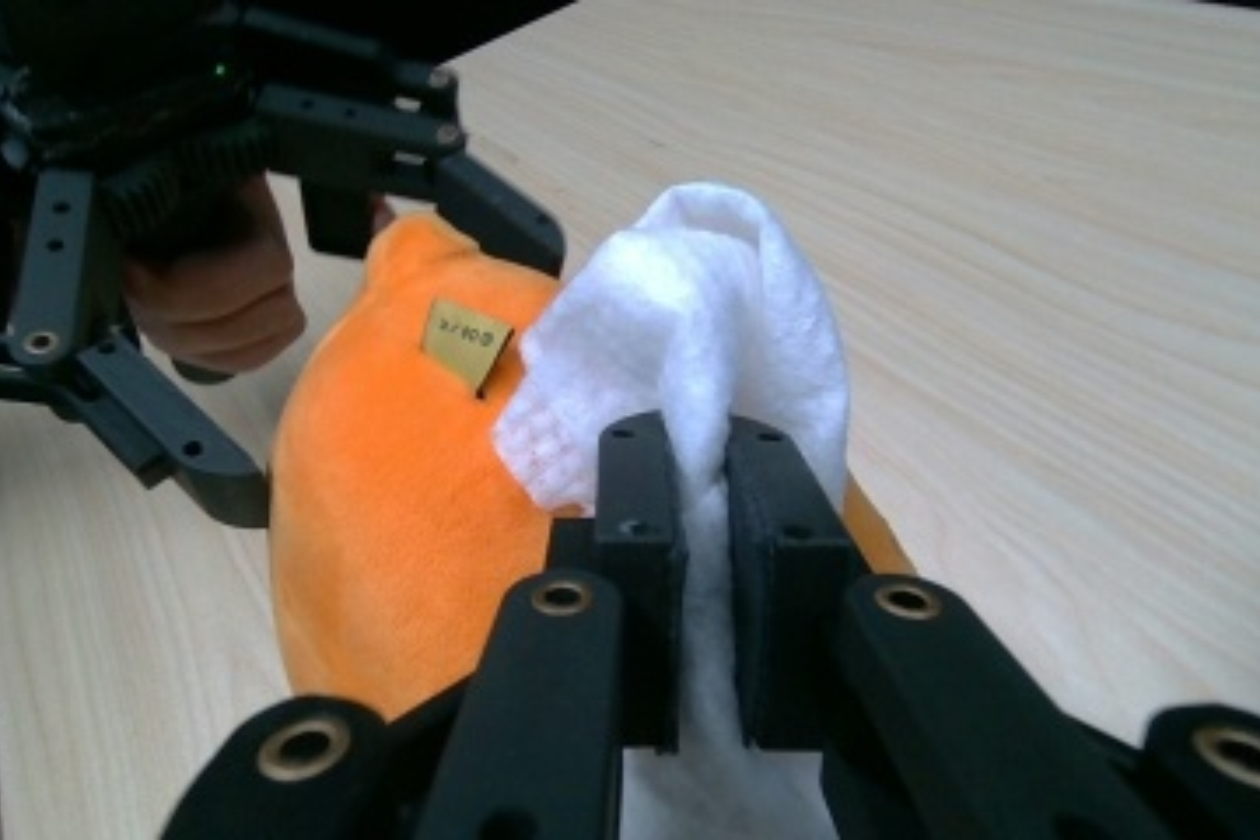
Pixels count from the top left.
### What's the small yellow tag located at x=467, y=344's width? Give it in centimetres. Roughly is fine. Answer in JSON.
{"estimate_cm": 1}

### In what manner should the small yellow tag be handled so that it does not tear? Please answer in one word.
Gently

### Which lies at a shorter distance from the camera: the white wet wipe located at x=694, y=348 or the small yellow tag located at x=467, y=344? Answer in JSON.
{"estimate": "white wet wipe"}

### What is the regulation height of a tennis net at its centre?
The regulation height of a tennis net at its centre is 0.914 metres, or three feet.

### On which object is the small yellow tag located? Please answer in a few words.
On the orange plush object

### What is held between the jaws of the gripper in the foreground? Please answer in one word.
Cloth

